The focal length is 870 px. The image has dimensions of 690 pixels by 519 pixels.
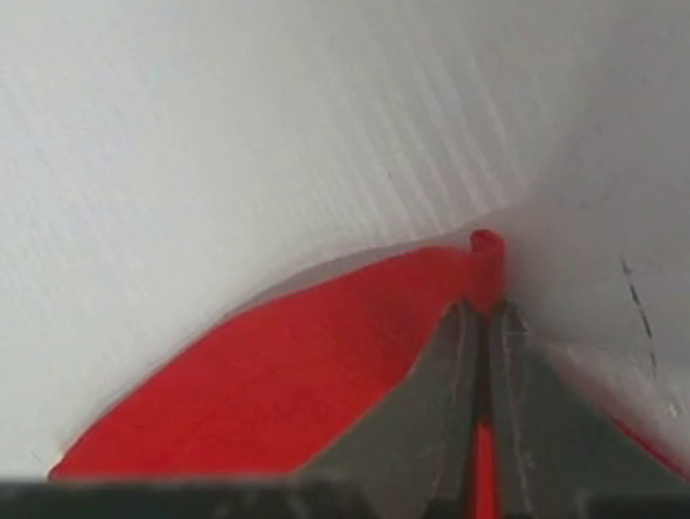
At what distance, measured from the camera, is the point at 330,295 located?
0.170 m

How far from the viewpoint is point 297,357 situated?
0.589ft

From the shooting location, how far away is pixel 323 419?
0.181 metres

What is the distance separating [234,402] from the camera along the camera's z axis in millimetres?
194

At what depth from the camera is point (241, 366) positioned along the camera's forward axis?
7.46 inches

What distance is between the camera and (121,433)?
220 millimetres

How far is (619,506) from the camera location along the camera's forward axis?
1.22 inches

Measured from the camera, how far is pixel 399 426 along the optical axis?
0.299 feet

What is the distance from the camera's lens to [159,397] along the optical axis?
20.9 cm
